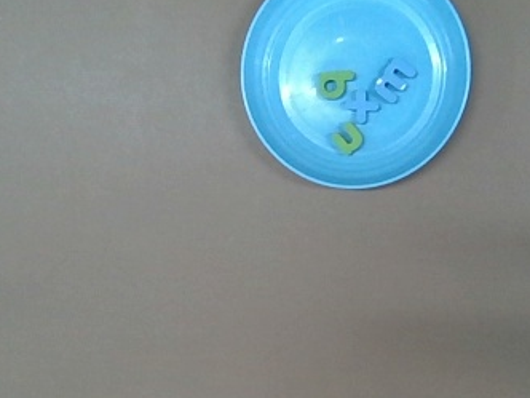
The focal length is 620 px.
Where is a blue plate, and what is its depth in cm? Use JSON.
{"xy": [356, 67], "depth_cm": 55.6}
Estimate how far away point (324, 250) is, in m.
0.589
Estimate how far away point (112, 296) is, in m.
0.610
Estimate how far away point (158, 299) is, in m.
0.607
